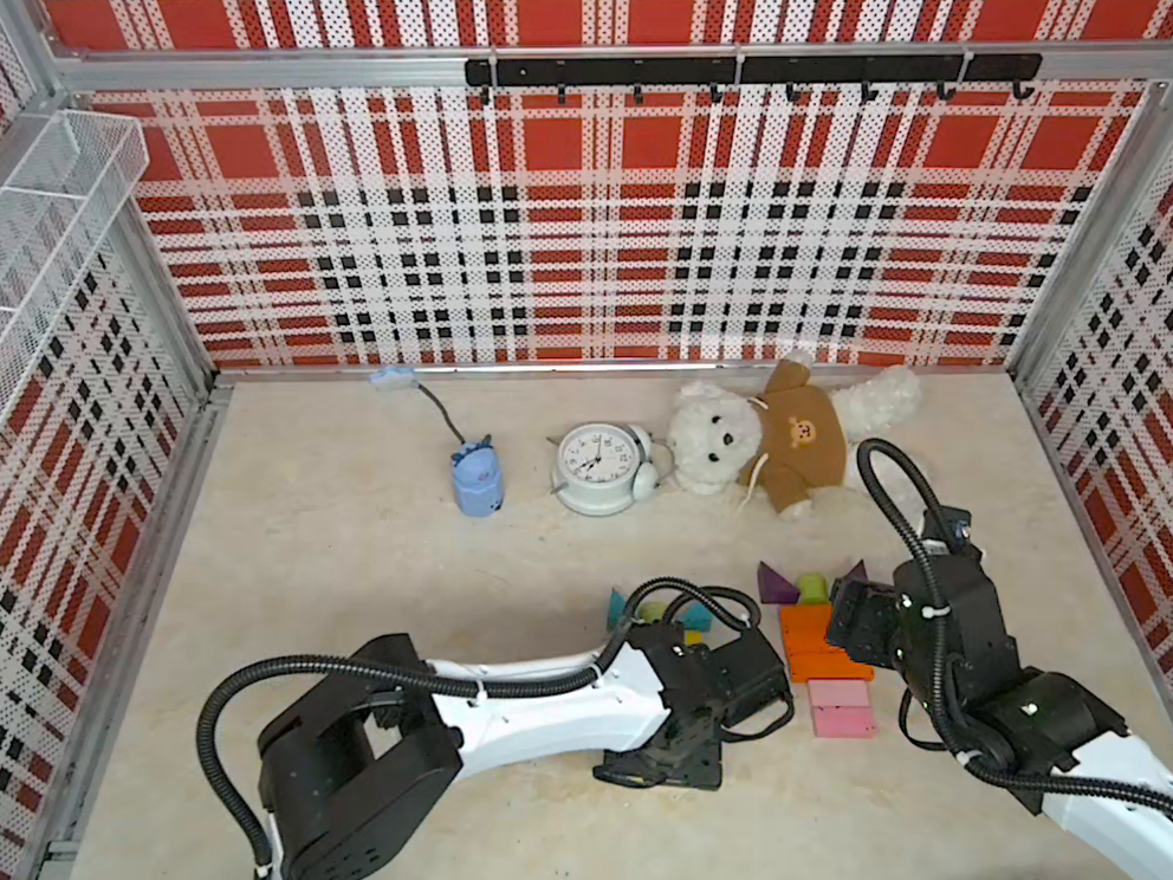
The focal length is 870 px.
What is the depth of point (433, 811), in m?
0.483
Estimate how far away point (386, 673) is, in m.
0.492
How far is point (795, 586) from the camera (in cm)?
99.7
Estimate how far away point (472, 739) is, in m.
0.486
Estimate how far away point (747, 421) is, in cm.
106.5
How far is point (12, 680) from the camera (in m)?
0.864
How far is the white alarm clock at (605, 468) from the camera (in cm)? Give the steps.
Opposite edges: (552, 468), (658, 468)
True span ≈ 13.0 cm
Span in pixels = 658 − 552 = 106 px
Depth = focal length × true span ÷ span in pixels = 870 × 13.0 ÷ 106 = 106.7 cm
